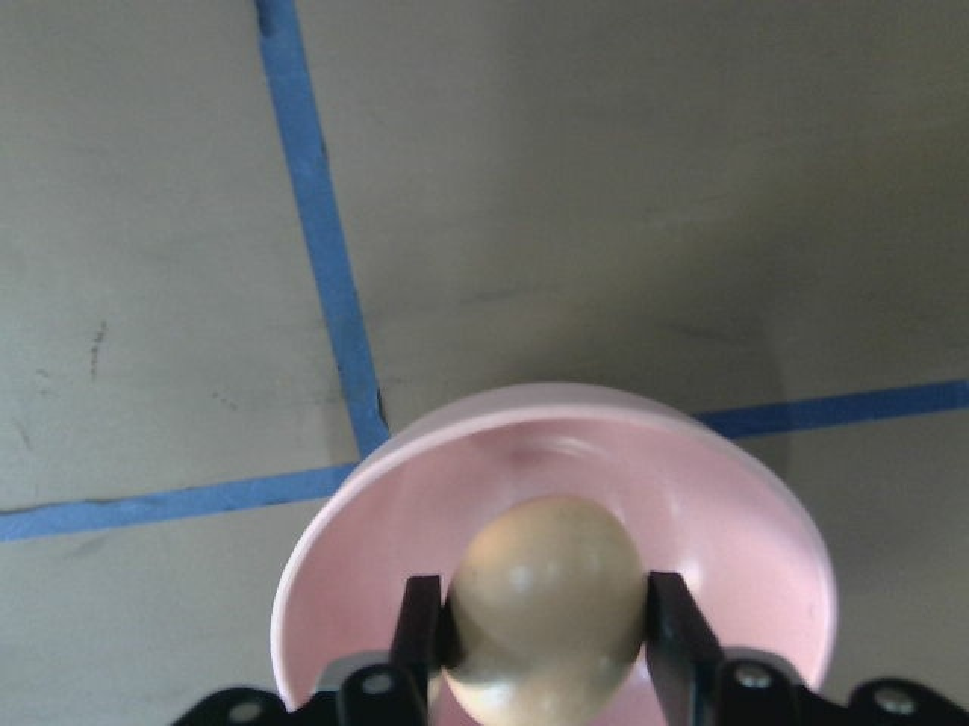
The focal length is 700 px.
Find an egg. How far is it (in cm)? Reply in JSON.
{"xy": [547, 593], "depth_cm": 14.1}
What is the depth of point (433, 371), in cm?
19.6
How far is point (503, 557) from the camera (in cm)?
14.7
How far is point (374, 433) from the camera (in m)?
0.202
